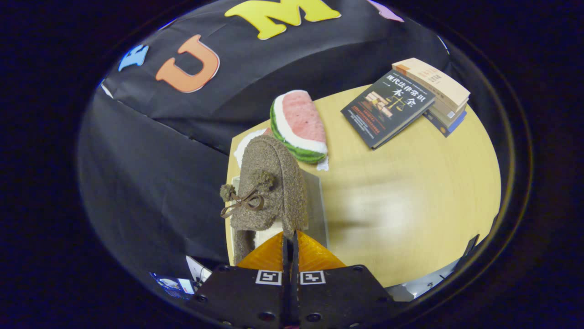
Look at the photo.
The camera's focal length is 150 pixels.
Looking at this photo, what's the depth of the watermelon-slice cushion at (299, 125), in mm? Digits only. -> 391
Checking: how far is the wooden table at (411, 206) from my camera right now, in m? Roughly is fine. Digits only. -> 0.28
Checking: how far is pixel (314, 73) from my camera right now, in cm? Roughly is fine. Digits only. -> 50
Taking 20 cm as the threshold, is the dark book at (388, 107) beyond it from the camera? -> Yep.
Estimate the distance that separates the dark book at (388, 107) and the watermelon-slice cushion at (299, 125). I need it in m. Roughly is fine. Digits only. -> 0.26
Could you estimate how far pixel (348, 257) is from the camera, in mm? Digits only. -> 312
